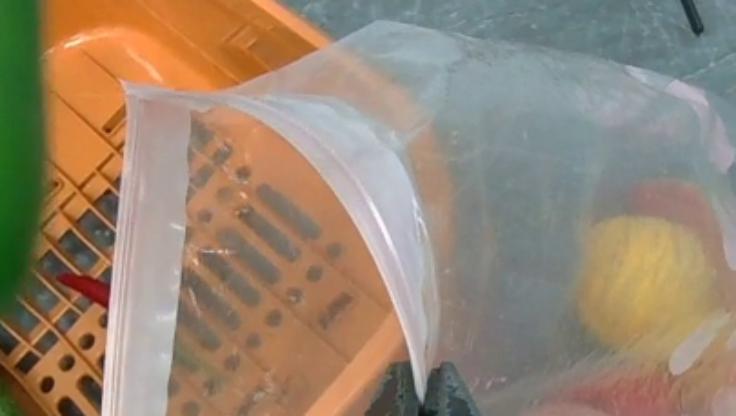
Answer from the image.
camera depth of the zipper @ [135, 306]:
19.0 cm
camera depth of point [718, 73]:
42.4 cm
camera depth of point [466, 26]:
48.1 cm
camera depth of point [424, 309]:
12.9 cm
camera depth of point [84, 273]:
46.1 cm
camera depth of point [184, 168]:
19.2 cm
